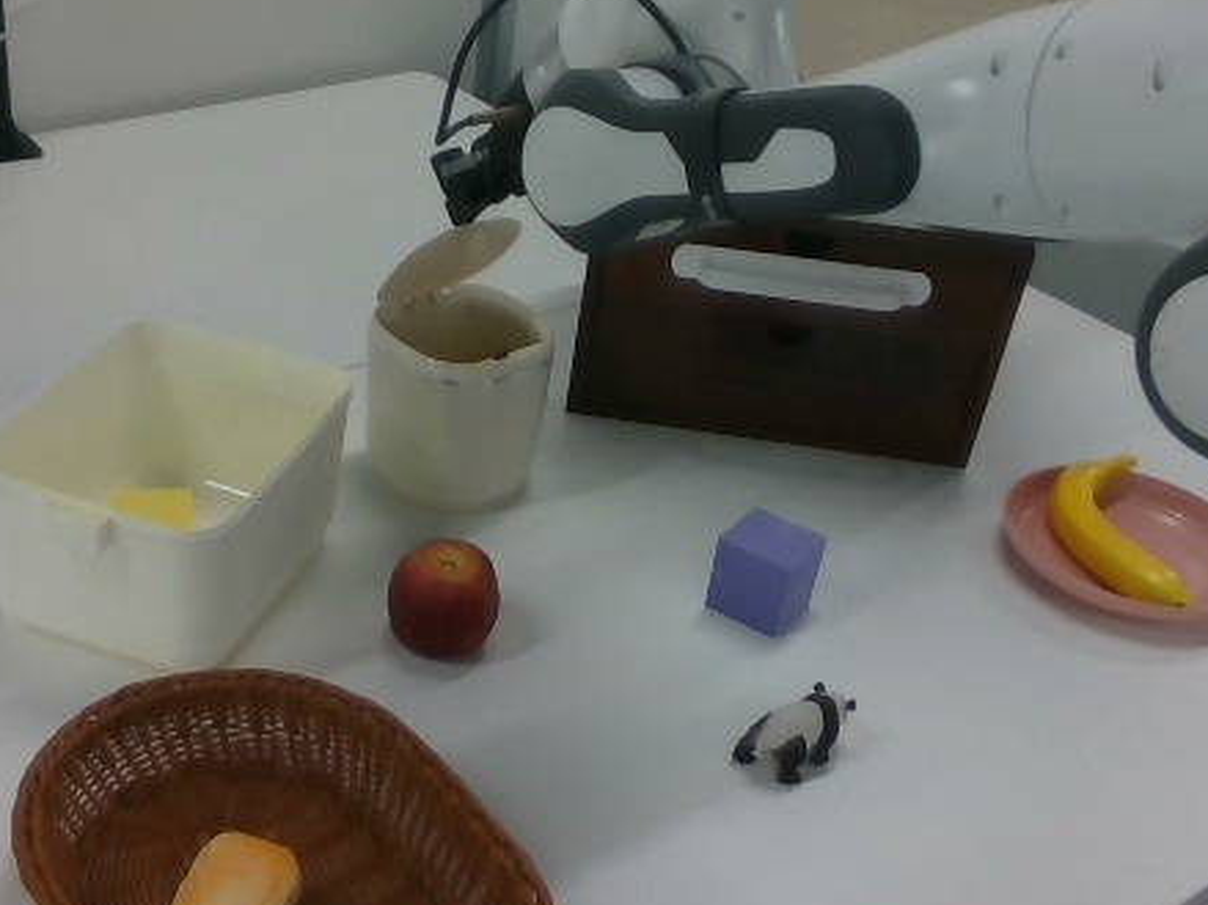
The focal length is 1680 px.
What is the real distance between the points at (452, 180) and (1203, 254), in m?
0.579
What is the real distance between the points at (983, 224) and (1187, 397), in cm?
17.1
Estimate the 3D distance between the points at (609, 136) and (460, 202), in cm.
29.9
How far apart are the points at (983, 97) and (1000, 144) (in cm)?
2.3
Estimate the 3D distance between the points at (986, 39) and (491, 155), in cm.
41.6
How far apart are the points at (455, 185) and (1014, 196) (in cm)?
45.6
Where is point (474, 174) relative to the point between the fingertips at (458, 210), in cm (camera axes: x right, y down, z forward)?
1.2, -1.8, -4.4
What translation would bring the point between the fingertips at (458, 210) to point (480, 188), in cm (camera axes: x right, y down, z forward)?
1.6, -0.8, -4.8
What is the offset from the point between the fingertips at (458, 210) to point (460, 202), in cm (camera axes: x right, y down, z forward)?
0.2, 0.5, -6.3
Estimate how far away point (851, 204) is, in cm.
80.0
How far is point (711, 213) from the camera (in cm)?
85.8
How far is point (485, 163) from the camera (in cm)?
112.7
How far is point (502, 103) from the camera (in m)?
1.105
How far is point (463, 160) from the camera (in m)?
1.133
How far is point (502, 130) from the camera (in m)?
1.105
